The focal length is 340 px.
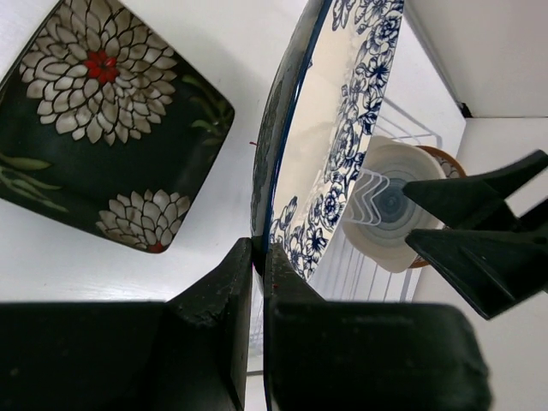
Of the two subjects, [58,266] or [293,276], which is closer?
[293,276]

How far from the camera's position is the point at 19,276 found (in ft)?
0.98

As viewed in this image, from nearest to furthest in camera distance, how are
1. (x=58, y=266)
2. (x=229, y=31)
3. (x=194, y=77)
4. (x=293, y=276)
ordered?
(x=293, y=276) → (x=58, y=266) → (x=194, y=77) → (x=229, y=31)

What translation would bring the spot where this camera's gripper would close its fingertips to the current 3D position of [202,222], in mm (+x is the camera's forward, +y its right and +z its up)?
(270, -83, 0)

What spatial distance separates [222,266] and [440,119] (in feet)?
2.92

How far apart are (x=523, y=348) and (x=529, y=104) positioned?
589mm

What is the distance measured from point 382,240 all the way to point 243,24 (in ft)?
1.19

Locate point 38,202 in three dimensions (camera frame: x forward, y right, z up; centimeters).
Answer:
(27.8, -19.7, 0.5)

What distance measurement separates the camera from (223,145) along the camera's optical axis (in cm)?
41.8

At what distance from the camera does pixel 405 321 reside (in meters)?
0.03

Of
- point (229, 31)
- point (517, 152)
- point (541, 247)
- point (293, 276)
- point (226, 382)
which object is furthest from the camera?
point (517, 152)

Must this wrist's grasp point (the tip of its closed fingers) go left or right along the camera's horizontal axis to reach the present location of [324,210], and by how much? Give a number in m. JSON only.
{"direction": "right", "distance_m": 0.045}

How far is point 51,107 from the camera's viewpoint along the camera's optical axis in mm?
281

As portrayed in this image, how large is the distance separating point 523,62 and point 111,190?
83.8cm

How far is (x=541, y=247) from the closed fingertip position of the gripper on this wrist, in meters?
0.18

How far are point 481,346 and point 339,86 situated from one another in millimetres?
858

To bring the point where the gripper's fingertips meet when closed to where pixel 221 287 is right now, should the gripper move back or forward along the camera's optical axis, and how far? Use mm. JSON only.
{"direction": "back", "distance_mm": 60}

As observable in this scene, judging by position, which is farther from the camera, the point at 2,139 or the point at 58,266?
the point at 58,266

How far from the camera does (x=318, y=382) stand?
1.16 inches

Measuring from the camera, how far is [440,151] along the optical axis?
1.717ft

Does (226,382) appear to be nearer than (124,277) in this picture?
Yes

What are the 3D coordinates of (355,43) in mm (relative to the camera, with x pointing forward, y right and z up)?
(212, 52, 105)

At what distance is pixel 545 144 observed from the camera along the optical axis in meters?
0.84

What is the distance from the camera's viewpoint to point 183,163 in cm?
36.8

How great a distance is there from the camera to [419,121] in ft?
2.52

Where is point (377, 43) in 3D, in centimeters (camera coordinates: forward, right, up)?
(22.4, 6.9, 11.1)

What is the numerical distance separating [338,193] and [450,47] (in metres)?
0.68
